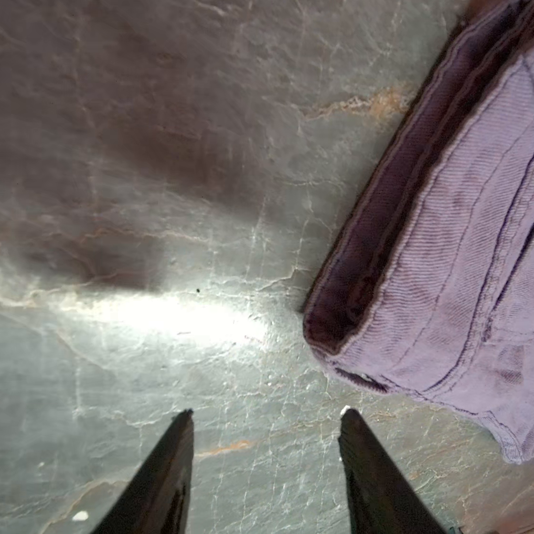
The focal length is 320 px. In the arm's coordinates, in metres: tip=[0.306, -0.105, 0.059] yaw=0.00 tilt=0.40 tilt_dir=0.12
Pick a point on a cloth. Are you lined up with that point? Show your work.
Cloth: pixel (533, 202)
Spot straight below the gripper: (219, 328)
Gap right in the picture ≈ 0.150 m
Gap up in the picture ≈ 0.040 m
Picture right, in the arm's axes = (cos(yaw), sin(yaw)) = (cos(0.00), sin(0.00)) = (1.000, 0.000)
Picture up, in the arm's axes = (-sin(yaw), cos(yaw)) = (0.000, 1.000)
Move = gap right × picture right + gap up × picture up = 0.150 × (1.000, 0.000) + 0.040 × (0.000, 1.000) = (0.150, 0.040) m
Goal = tip + move = (0.306, -0.105) + (0.150, 0.040) = (0.456, -0.065) m
Distance to move = √(0.150² + 0.040²) = 0.155 m
Lined up (within 0.02 m)? 0.155 ≥ 0.02, so no
